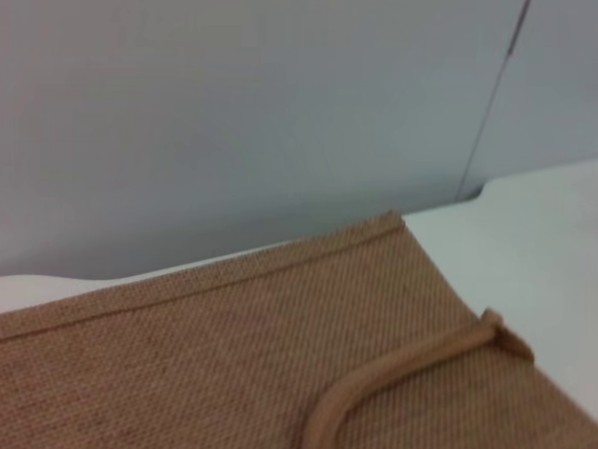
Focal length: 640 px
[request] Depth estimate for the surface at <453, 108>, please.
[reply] 49.7 cm from the camera.
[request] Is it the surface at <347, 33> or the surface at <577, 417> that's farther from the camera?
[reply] It would be the surface at <347, 33>.
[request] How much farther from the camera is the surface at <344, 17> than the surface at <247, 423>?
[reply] It's 12.9 cm farther away.
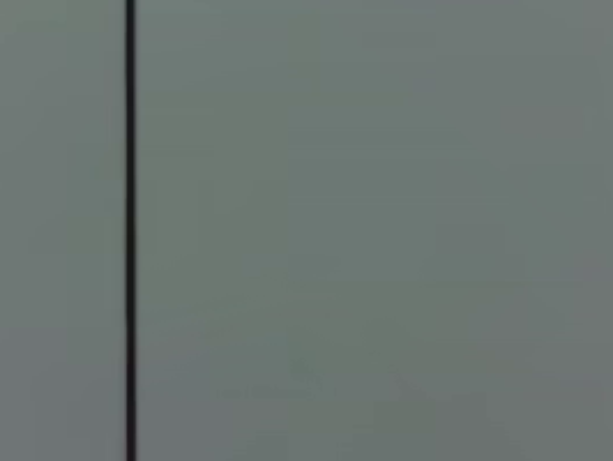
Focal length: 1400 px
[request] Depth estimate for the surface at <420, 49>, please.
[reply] 43.5 cm from the camera.
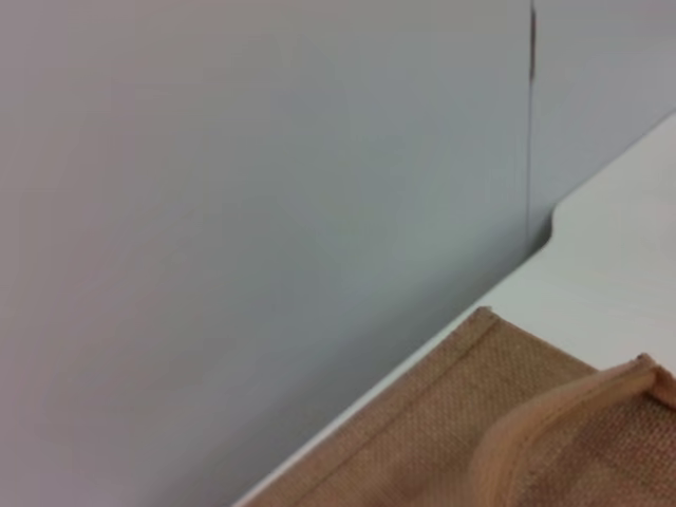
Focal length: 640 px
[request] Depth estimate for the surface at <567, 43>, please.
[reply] 44.4 cm from the camera.
